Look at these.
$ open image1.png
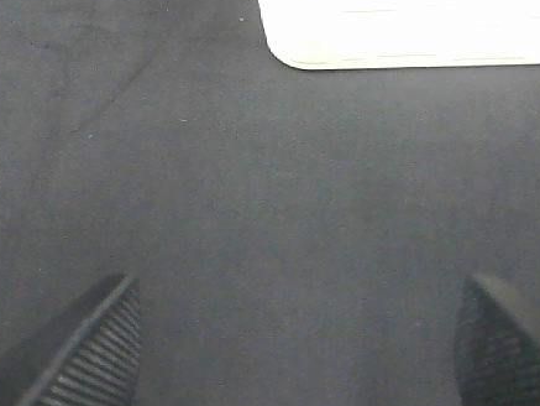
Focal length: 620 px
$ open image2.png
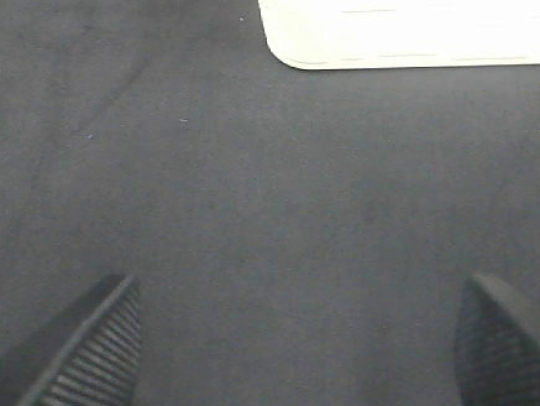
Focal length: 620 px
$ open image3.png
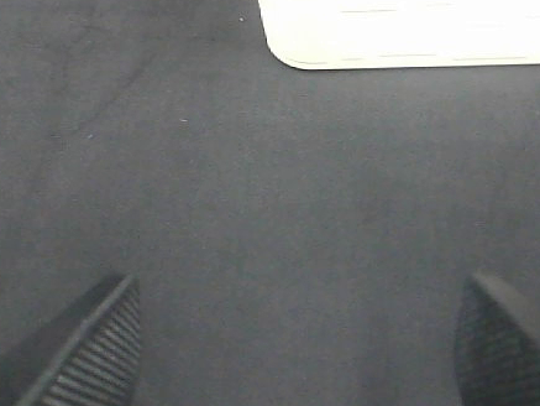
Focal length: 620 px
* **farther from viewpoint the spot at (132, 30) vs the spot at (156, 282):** the spot at (132, 30)
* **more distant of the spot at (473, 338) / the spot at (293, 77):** the spot at (293, 77)
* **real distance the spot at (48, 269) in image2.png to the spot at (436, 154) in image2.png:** 239 millimetres
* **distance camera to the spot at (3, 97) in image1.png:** 423 millimetres
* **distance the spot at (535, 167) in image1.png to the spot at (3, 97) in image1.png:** 349 millimetres
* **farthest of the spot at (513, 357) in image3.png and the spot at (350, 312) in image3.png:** the spot at (350, 312) in image3.png
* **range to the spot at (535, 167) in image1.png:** 373 millimetres
